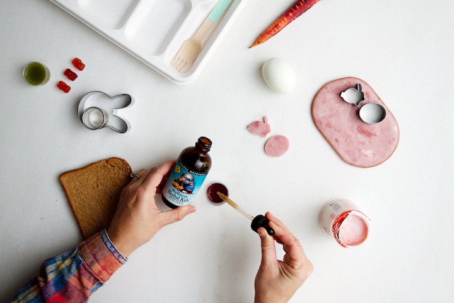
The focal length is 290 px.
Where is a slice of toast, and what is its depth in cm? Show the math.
Pixel: (96, 192)
Edge pixels: (82, 237), (113, 158)
Span in pixels = sqrt((113 - 82)^2 + (237 - 158)^2) = 85 px
Actual span: about 13.3 cm
Distance from the camera = focal length * actual span / span in pixels = 290 * 13.3 / 85 = 45.4 cm
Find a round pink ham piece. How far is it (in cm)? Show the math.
Pixel: (352, 127)
Edge pixels: (321, 89), (386, 159)
Span in pixels = sqrt((386 - 321)^2 + (159 - 89)^2) = 96 px
Actual span: about 15.1 cm
Distance from the camera = focal length * actual span / span in pixels = 290 * 15.1 / 96 = 45.6 cm
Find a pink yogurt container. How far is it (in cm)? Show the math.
Pixel: (344, 221)
Edge pixels: (325, 204), (365, 240)
Span in pixels = sqrt((365 - 325)^2 + (240 - 204)^2) = 54 px
Actual span: about 7.7 cm
Distance from the camera = focal length * actual span / span in pixels = 290 * 7.7 / 54 = 41.4 cm
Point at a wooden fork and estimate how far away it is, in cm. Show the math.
Pixel: (192, 47)
Edge pixels: (176, 69), (210, 20)
Span in pixels = sqrt((210 - 176)^2 + (69 - 20)^2) = 60 px
Actual span: about 9.0 cm
Distance from the camera = focal length * actual span / span in pixels = 290 * 9.0 / 60 = 43.5 cm
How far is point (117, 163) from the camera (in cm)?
46.1
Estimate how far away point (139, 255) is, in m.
0.463
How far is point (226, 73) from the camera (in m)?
0.465
